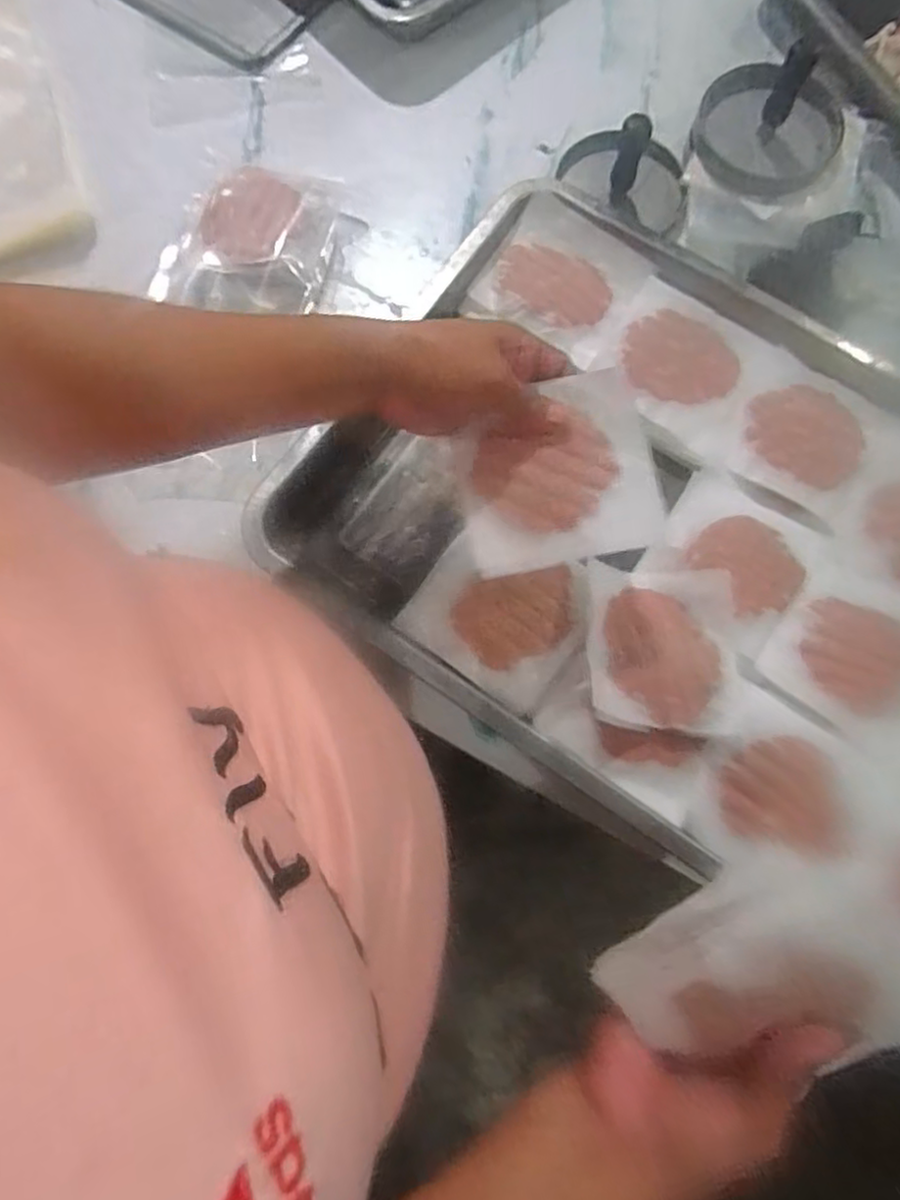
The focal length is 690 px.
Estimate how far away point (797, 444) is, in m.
0.51
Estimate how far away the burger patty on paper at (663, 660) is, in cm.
45.7
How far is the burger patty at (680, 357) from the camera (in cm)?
52.9
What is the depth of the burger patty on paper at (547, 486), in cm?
41.0
